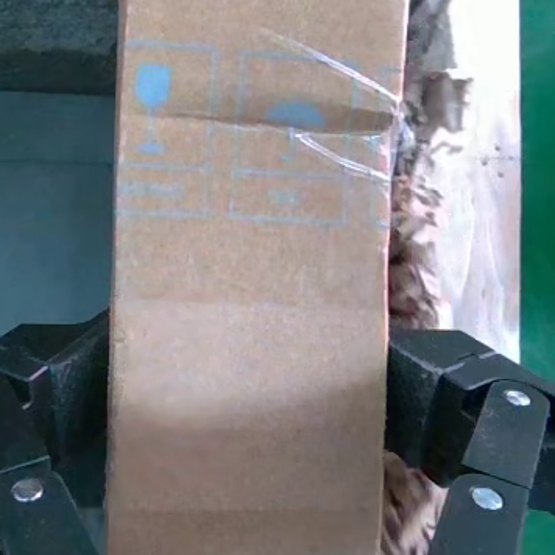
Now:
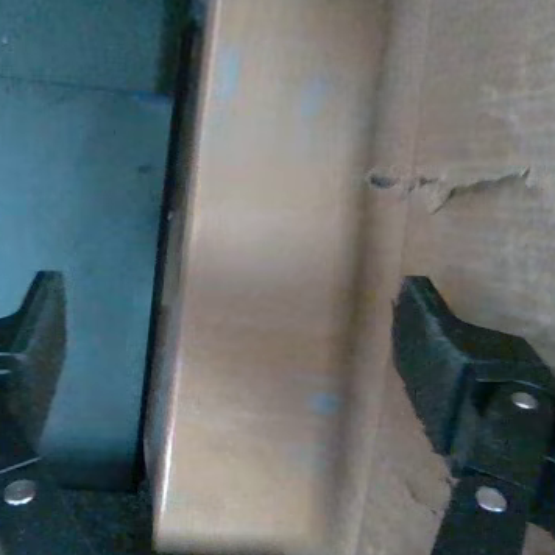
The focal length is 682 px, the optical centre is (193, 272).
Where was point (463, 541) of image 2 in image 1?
on the gripper
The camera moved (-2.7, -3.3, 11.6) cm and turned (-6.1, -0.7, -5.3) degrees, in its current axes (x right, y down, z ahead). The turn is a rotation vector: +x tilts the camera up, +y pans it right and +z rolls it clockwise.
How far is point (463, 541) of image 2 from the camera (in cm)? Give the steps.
In image 1: it moves with the camera, so can't triangulate
Estimated depth: about 8.2 cm
